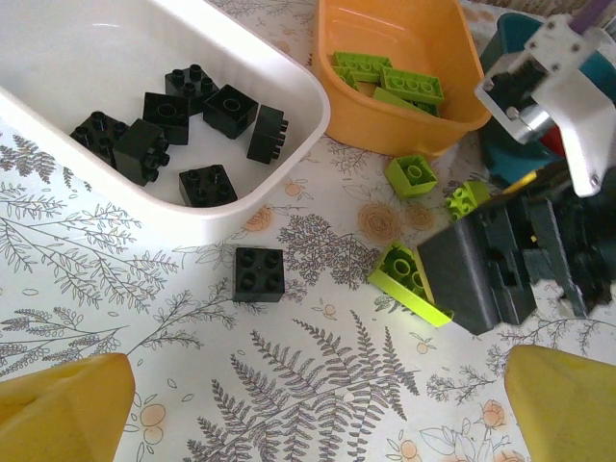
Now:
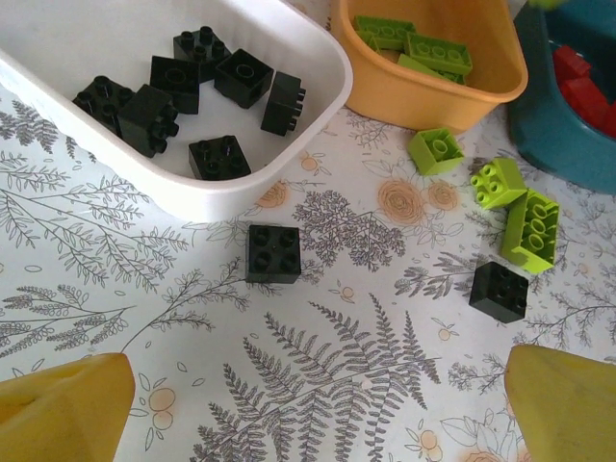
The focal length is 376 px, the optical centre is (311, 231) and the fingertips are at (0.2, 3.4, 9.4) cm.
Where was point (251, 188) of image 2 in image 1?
[238, 213]
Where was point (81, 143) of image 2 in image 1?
[77, 174]
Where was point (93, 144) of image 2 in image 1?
[89, 175]
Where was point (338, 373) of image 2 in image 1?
[321, 387]
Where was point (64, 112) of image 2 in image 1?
[62, 145]
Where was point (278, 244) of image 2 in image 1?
[263, 266]
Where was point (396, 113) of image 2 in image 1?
[373, 141]
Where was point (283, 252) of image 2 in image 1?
[268, 273]
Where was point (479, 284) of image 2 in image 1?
[455, 299]
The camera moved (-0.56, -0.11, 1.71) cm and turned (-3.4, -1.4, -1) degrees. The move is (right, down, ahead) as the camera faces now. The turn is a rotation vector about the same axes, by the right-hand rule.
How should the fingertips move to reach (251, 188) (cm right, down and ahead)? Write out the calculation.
Same point in image 1: (238, 213)
Lens distortion: small
Corrected for the turn = (238, 213) rotated by (3.4, 1.4, 1) degrees = (248, 189)
Shift in x = 248 - 251 = -3 px, too small to triangulate
Estimated depth ≈ 19.5 cm
Right of the camera = (x - centre x) * depth / focal length = (251 - 311) * 19.5 / 376 = -3.1 cm
Down from the camera = (y - centre y) * depth / focal length = (188 - 231) * 19.5 / 376 = -2.2 cm
Offset = (right, down, depth) - fingertips = (-3.1, -2.2, 19.5) - (0.2, 3.4, 9.4) = (-3.3, -5.6, 10.1) cm
Between the fingers? no
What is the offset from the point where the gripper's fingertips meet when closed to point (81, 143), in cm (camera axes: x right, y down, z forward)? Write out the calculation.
Same point in image 1: (77, 174)
Lens distortion: small
Corrected for the turn = (77, 174) rotated by (3.4, 1.4, 1) degrees = (88, 148)
Shift in x = 88 - 81 = 7 px, too small to triangulate
Estimated depth ≈ 22.5 cm
Right of the camera = (x - centre x) * depth / focal length = (81 - 311) * 22.5 / 376 = -13.8 cm
Down from the camera = (y - centre y) * depth / focal length = (143 - 231) * 22.5 / 376 = -5.3 cm
Offset = (right, down, depth) - fingertips = (-13.8, -5.3, 22.5) - (0.2, 3.4, 9.4) = (-14.0, -8.7, 13.1) cm
Between the fingers? no
